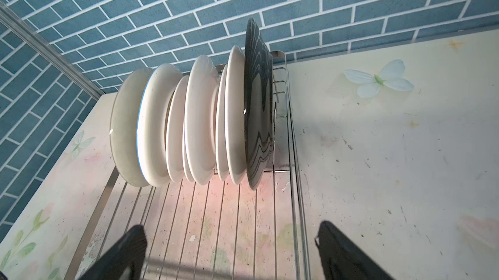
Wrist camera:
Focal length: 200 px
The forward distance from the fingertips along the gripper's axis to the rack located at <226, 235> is 15 centimetres.
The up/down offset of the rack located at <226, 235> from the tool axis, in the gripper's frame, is 22 centimetres down.
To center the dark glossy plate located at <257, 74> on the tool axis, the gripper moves 4 centimetres right and 3 centimetres up.
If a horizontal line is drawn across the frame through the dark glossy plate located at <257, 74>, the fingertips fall below it.
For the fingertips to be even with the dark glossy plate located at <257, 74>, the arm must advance 17 centimetres.
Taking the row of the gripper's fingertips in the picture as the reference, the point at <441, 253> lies below it.
